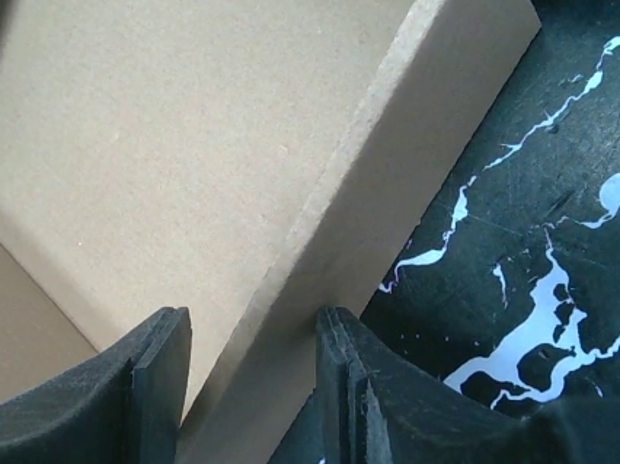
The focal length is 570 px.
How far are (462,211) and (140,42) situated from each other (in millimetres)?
139

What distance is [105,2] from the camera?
0.751 ft

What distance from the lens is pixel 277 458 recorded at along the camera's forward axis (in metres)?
0.191

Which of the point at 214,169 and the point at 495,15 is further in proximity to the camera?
the point at 214,169

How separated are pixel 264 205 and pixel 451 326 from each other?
7.2cm

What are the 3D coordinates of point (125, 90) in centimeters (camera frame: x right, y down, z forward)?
(-7.2, -5.5, 22.3)

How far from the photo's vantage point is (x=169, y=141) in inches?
8.34

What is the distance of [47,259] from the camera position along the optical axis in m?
0.248

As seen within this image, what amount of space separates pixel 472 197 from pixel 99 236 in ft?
0.492

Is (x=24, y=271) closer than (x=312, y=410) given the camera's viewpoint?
No

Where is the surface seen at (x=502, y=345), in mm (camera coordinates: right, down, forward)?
(52, 31, 156)

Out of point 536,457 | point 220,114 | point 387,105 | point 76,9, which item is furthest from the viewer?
point 76,9

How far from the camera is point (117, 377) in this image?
0.295 feet

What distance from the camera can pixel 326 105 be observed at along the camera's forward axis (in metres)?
0.179

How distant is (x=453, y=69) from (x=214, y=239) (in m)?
0.108

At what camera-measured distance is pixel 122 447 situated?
0.090 meters

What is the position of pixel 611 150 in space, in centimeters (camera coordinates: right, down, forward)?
(7.4, -2.0, 14.4)

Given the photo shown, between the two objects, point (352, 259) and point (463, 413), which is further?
point (352, 259)

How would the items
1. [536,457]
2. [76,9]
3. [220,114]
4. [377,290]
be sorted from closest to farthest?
1. [536,457]
2. [377,290]
3. [220,114]
4. [76,9]

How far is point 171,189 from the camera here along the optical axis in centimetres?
21.2

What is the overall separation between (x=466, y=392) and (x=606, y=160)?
71 mm

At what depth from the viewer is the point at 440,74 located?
0.121m
